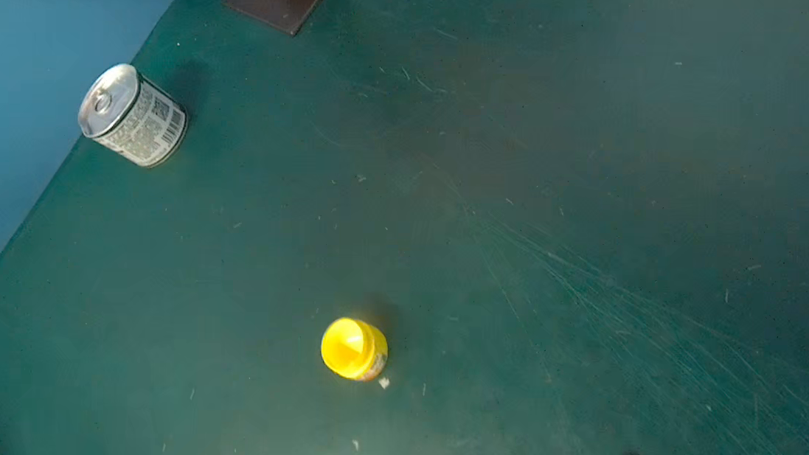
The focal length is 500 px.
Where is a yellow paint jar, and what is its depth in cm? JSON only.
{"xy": [353, 341], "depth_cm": 30.9}
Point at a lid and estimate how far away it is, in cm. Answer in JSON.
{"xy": [108, 102], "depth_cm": 47.6}
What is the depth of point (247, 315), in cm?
38.9
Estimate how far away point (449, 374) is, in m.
0.310
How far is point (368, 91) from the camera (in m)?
0.431
